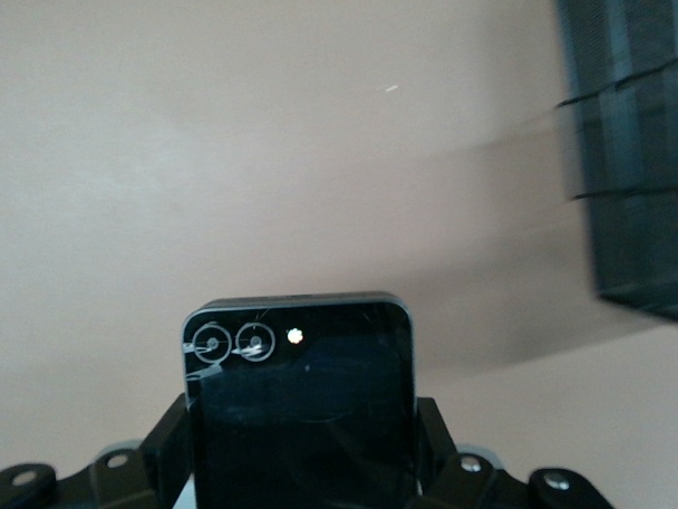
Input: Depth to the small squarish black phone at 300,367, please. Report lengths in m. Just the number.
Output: 0.13
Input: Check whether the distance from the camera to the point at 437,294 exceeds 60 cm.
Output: Nope.
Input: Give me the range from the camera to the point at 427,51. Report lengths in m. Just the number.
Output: 0.39
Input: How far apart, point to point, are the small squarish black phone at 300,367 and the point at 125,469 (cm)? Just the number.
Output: 5
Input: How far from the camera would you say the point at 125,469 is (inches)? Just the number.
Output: 4
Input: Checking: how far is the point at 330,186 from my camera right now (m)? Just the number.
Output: 0.39
